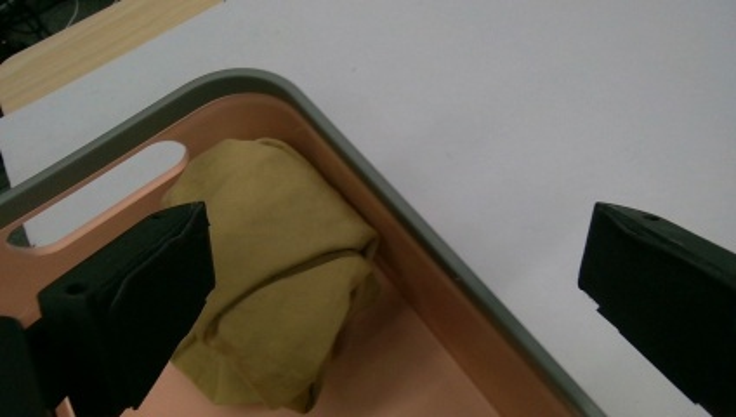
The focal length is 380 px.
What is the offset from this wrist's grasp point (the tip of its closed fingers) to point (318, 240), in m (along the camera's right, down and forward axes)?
(-0.028, 0.005, 0.029)

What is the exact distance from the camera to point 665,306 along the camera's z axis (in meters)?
0.069

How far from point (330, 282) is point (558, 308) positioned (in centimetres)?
13.5

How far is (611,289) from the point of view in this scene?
81 millimetres

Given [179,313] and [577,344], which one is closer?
[179,313]

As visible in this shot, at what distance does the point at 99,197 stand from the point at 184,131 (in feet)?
0.407

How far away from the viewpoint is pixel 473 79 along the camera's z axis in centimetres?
26.4

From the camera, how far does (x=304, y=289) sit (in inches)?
5.38

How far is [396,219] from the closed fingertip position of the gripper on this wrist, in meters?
0.028

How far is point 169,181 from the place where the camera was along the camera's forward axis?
0.192 metres

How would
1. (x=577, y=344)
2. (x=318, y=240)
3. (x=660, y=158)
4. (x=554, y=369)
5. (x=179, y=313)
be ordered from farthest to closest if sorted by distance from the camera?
(x=660, y=158) > (x=577, y=344) > (x=318, y=240) > (x=554, y=369) > (x=179, y=313)

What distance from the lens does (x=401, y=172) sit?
0.793 ft

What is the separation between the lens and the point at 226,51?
11.54 inches

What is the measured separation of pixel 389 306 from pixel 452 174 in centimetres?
9.1

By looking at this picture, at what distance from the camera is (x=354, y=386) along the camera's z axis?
0.193 metres

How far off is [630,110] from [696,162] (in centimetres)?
4.9

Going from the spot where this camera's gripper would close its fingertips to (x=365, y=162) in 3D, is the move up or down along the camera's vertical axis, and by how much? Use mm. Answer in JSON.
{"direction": "up", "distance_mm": 25}

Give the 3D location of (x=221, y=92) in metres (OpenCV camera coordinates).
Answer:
(-0.067, -0.053, 0.171)

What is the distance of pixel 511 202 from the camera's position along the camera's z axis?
0.227m

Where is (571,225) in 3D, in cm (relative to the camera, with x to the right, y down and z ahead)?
(11.9, 0.9, 21.9)

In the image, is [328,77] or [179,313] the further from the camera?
[328,77]

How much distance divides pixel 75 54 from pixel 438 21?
1.040 ft

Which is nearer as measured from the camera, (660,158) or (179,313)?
(179,313)

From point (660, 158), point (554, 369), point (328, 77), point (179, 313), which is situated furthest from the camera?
point (328, 77)

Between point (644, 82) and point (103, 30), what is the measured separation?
0.445m

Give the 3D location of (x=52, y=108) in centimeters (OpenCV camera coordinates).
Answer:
(-24.0, -7.6, 28.4)

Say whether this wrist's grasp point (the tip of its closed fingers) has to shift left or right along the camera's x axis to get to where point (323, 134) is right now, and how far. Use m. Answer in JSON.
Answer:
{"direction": "left", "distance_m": 0.027}
